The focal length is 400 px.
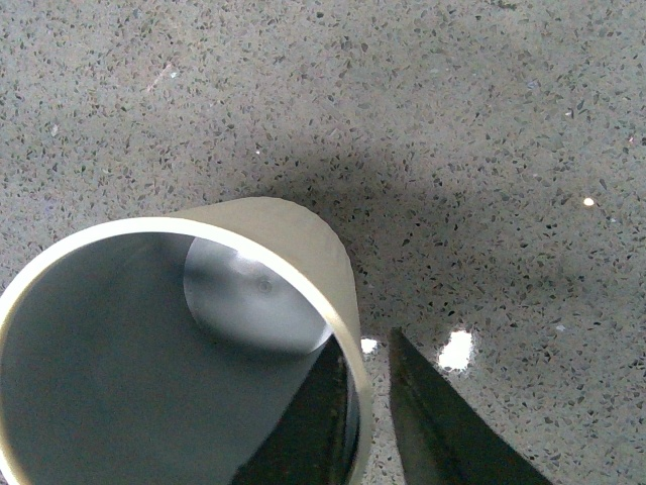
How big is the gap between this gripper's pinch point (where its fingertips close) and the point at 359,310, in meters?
0.07

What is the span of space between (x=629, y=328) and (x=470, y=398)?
0.07 meters

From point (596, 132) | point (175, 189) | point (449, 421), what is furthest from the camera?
point (175, 189)

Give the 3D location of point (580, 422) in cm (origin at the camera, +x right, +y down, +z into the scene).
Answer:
(10.4, 7.1, 16.0)

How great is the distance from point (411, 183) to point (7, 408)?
0.476ft

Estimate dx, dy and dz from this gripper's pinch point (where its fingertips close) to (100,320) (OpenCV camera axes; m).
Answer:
(-0.070, -0.002, 0.010)

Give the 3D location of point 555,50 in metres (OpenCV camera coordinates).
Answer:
(0.091, -0.077, 0.155)

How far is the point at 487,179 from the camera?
0.530 ft

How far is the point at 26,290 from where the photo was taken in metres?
0.07

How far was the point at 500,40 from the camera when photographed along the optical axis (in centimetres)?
15.8

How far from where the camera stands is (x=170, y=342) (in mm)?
143

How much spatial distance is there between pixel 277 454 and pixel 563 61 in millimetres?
173

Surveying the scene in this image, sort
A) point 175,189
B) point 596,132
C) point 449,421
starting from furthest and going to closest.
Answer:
1. point 175,189
2. point 596,132
3. point 449,421

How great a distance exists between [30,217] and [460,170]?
8.09 inches

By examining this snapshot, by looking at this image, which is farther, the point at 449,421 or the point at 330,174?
the point at 330,174

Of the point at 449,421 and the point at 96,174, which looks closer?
the point at 449,421

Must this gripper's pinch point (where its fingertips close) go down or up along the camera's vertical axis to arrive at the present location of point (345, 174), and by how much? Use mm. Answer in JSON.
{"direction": "up", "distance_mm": 54}

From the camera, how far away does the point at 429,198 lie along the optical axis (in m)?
0.17

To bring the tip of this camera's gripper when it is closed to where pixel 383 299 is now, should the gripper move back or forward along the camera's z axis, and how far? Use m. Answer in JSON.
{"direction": "forward", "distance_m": 0.071}

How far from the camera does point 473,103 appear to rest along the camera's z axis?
161 mm

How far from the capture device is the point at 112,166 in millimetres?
189

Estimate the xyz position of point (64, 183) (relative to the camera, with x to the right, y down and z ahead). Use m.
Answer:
(-0.127, -0.031, 0.194)

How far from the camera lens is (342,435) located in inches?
2.98

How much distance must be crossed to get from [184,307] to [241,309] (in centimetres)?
2.3

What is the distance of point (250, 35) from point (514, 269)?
14.9 centimetres

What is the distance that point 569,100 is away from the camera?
0.15m

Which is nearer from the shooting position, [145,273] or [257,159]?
[145,273]
